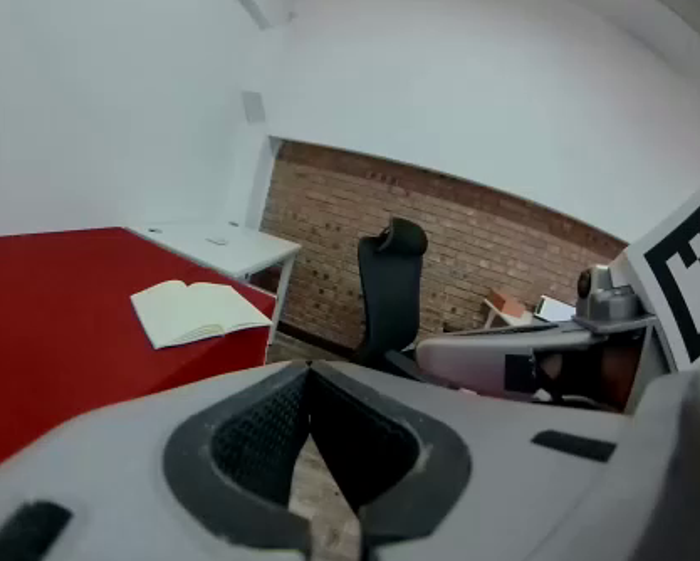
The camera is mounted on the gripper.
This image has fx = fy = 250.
Which is more close to camera, the surface at (244, 230) or the surface at (133, 370)? The surface at (133, 370) is nearer the lens.
The surface at (214, 121): more than 2 ft from the lens or not? Yes.
Which sits closer to the camera, the surface at (432, 111) or the surface at (205, 397), in this frame? I'd say the surface at (205, 397).
Using depth, how far is the surface at (336, 29) from the surface at (214, 121) (feet)? Approximately 3.8 ft.
Tell me the distance from the viewpoint to the surface at (316, 89). Give it in feet. Depth: 4.6 ft.
What distance is the surface at (336, 29) from the camera at (feet)? Maybe 4.2 ft.
